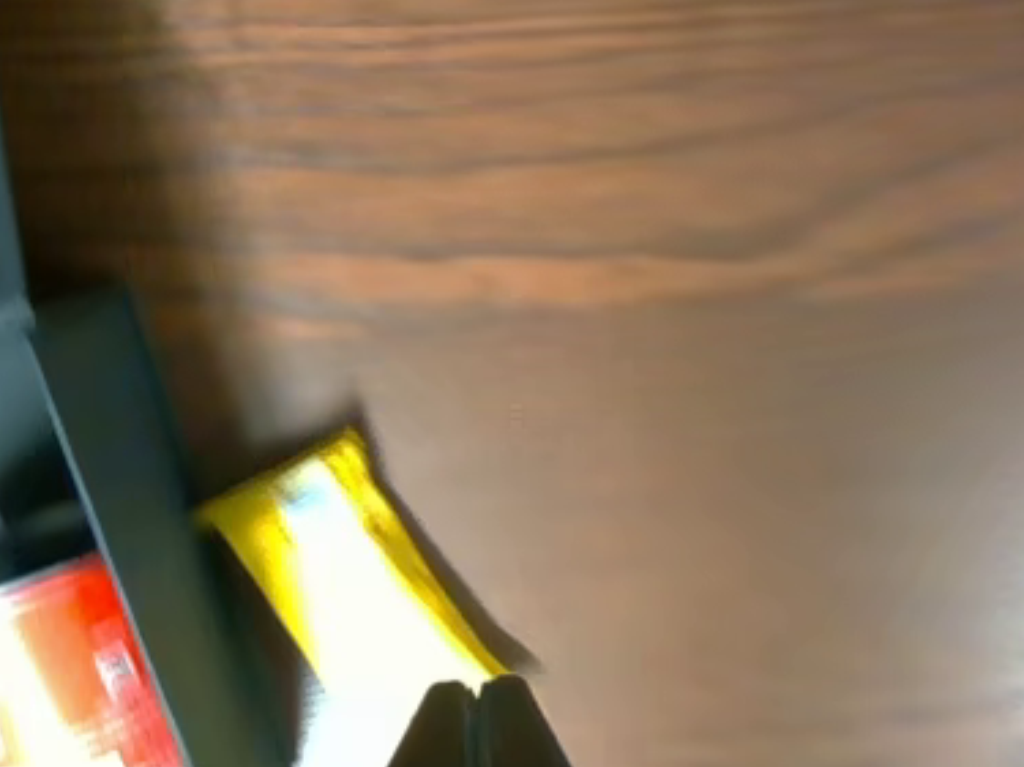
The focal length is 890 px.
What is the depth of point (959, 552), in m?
0.32
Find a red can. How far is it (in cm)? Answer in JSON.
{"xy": [25, 642], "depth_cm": 21.5}
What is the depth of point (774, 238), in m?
0.28
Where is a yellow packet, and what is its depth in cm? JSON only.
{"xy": [312, 528], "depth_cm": 27.2}
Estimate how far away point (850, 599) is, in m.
0.32
